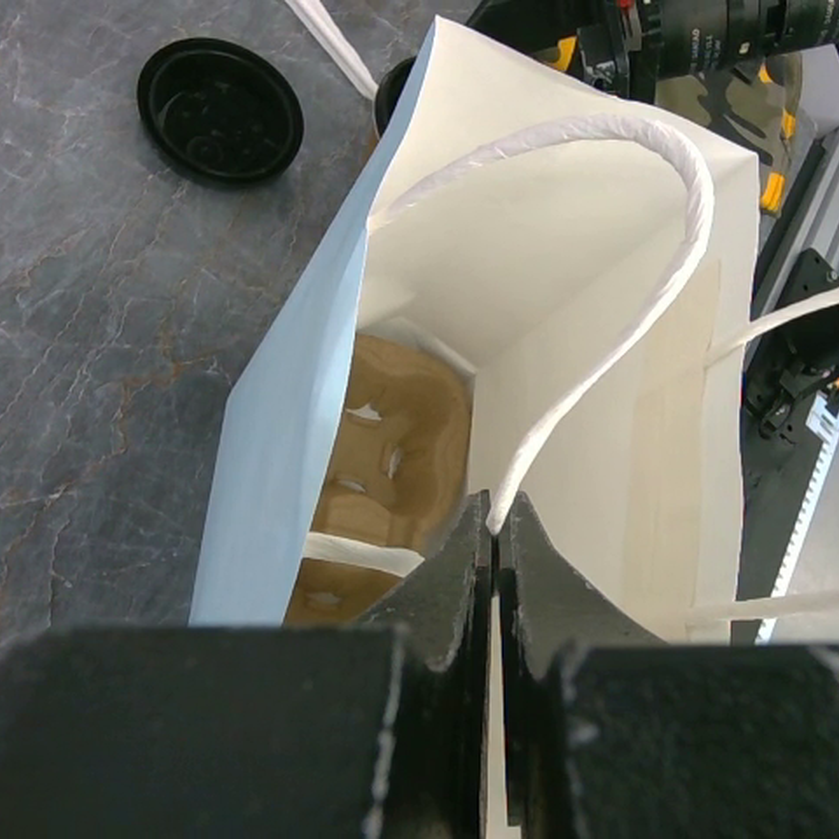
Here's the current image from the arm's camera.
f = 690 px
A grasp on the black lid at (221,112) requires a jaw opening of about 9 centimetres.
